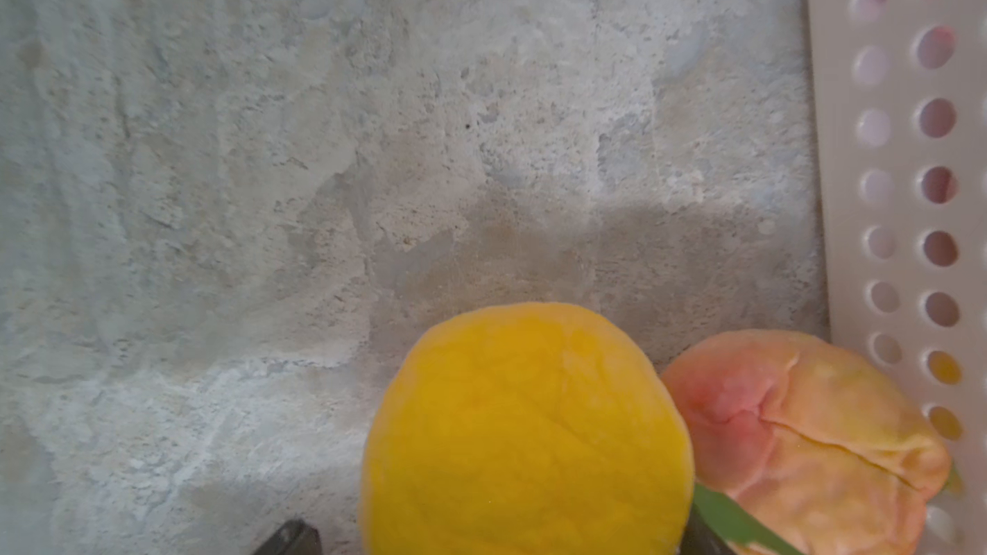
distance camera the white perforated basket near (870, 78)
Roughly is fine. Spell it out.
Twelve centimetres.

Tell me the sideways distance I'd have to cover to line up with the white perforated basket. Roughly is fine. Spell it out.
Ten centimetres to the right.

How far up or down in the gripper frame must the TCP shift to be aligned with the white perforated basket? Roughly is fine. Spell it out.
Eight centimetres up.

